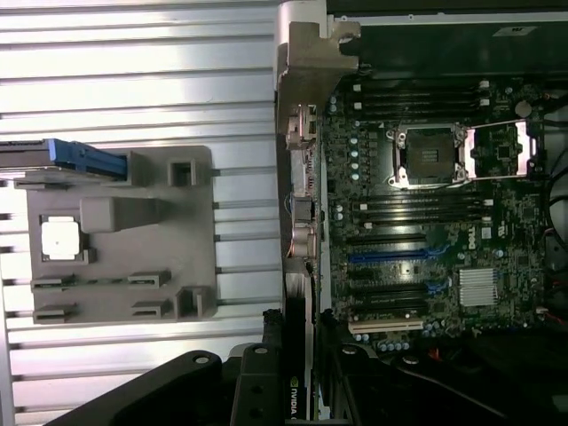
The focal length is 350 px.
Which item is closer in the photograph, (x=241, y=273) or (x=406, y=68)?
(x=406, y=68)

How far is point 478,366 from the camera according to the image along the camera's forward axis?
35.9 cm

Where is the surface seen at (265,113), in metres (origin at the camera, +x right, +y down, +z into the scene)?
(-0.021, -0.126, 0.422)

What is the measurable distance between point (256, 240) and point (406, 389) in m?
0.342

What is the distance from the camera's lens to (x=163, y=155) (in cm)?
41.7

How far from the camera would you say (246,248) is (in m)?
0.430

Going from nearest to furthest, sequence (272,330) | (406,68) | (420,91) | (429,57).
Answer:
(272,330) → (429,57) → (406,68) → (420,91)

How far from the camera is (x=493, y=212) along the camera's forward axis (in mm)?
417

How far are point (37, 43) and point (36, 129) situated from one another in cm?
10.2

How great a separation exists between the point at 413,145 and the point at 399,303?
0.620ft

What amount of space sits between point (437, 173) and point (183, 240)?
1.031ft

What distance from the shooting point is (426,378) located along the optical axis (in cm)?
9.0

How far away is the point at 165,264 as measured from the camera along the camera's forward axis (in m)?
0.421

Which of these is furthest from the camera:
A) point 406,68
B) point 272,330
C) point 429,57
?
point 406,68

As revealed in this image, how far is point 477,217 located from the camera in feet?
1.360

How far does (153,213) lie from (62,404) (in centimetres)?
26.7

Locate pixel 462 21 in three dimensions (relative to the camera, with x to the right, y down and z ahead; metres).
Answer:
(0.135, -0.147, 0.260)

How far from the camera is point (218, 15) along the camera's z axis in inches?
16.31

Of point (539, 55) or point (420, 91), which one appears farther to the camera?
point (420, 91)

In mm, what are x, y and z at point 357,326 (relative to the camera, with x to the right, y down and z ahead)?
(86, 127, 407)

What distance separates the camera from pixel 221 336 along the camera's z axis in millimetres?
435

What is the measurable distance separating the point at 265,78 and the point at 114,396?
0.399 metres
